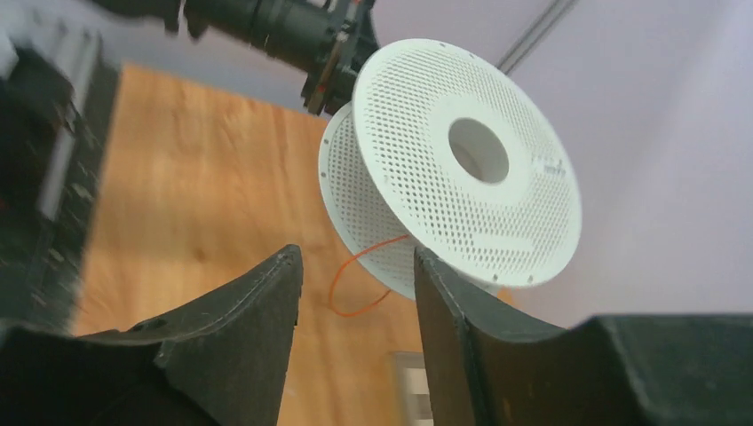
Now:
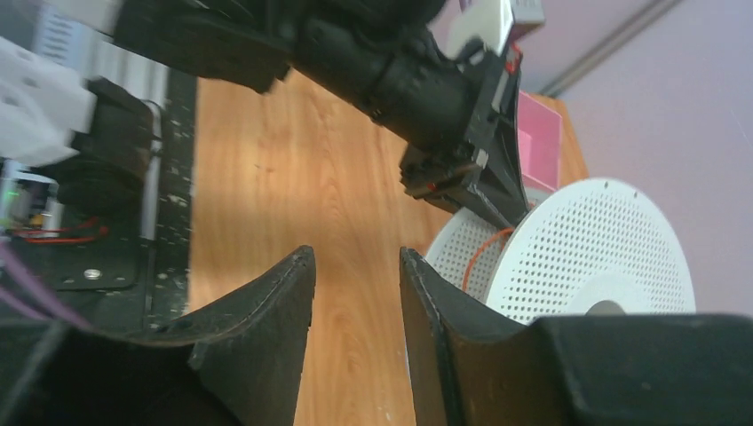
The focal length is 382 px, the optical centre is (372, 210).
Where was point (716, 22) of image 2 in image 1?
[530, 82]
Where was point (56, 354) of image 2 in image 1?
on the gripper
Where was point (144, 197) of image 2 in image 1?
[48, 187]
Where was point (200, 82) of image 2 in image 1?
[117, 105]
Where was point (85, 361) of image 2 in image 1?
on the gripper
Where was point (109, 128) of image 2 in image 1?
[28, 88]
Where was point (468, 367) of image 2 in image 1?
on the gripper
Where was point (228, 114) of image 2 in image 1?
[142, 131]
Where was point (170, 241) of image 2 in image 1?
[72, 229]
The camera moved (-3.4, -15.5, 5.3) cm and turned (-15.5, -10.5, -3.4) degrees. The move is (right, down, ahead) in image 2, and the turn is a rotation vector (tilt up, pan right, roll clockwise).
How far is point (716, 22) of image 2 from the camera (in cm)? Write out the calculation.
Same point in image 1: (530, 82)
Lens distortion: small
Without the rotation = (530, 82) rotated by (15.5, 10.5, 3.4) degrees = (666, -57)
Disparity in y = -57 - 22 = -79 px
Pixels from centre = -57 - 210 = -267 px
Depth = (focal length * move down - pixels from centre * move ahead) / disparity = (382 * (-15.5) - (-267) * 5.3) / (-79) = (-5921 - (-1415.1)) / (-79) = -4505.9 / (-79) = 57.0 cm
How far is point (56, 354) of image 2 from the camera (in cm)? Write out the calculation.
Same point in image 1: it moves with the camera, so can't triangulate
Depth ≈ 3.4 cm
